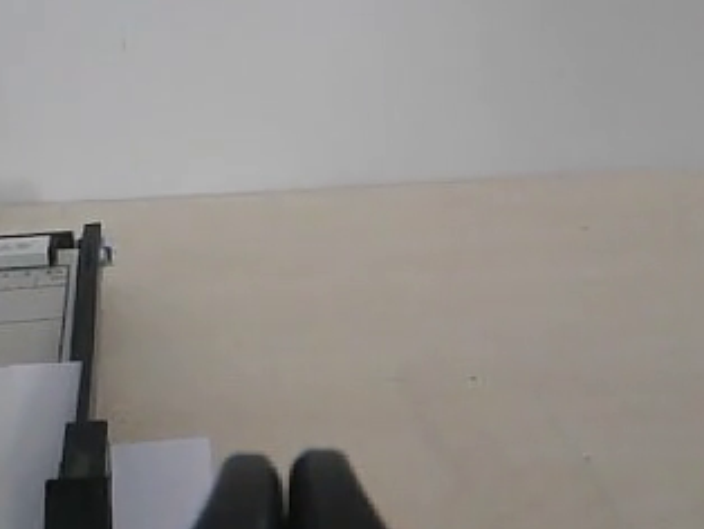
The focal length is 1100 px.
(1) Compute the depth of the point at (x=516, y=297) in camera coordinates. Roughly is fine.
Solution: 23 in.
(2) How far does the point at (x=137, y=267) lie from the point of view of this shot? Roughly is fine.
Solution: 24 in.
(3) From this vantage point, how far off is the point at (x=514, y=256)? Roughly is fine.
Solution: 25 in.
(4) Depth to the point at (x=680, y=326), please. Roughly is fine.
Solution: 22 in.
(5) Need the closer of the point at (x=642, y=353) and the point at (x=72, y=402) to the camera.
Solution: The point at (x=72, y=402).
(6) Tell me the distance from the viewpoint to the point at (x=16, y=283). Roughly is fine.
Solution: 20 in.
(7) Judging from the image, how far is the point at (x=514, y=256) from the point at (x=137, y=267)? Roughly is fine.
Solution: 8 in.
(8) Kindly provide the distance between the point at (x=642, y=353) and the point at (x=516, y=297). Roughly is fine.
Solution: 3 in.
